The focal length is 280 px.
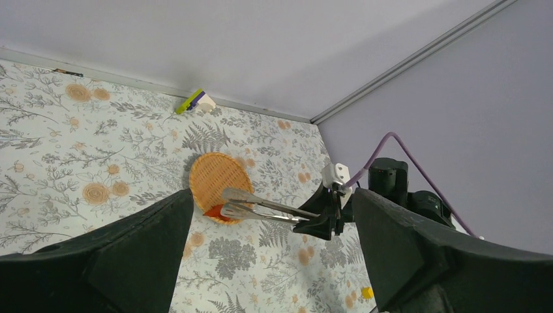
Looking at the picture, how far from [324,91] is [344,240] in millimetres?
531

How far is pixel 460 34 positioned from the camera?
874mm

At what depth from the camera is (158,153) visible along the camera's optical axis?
0.594 m

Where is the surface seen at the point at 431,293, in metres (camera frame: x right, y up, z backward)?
(0.041, -0.036, -0.075)

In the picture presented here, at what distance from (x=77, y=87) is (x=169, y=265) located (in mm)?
565

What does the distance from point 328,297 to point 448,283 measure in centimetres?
80.7

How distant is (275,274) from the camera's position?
684mm

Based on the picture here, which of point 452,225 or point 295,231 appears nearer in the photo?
point 452,225

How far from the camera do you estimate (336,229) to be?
21.93 inches

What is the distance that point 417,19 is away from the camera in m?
0.777

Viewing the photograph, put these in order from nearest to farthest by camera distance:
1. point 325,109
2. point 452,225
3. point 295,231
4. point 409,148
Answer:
point 452,225, point 295,231, point 409,148, point 325,109

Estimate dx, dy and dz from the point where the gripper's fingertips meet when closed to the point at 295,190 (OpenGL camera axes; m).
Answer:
(0.057, -0.078, -0.741)

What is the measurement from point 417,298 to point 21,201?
0.520 meters

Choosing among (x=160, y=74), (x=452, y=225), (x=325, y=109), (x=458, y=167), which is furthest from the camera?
(x=325, y=109)

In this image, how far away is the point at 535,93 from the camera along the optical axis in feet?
2.498

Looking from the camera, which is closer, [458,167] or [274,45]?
[274,45]

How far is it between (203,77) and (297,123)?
0.456 meters

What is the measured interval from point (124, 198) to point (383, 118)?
886mm

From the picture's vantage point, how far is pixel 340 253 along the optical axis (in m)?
0.917

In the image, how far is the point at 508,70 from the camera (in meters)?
0.801

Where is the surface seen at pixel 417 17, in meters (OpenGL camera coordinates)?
(0.388, 0.394, -0.773)

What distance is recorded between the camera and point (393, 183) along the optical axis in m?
0.504

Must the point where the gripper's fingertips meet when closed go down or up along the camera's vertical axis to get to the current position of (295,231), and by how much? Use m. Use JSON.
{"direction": "down", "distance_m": 0.131}

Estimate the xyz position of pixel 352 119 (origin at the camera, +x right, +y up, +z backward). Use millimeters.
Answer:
(298, 162, -1121)

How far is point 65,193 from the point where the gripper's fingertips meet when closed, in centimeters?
44.8

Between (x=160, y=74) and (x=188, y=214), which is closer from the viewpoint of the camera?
(x=188, y=214)

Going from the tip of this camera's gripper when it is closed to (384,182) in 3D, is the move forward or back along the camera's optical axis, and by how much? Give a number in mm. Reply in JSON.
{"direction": "forward", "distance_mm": 355}
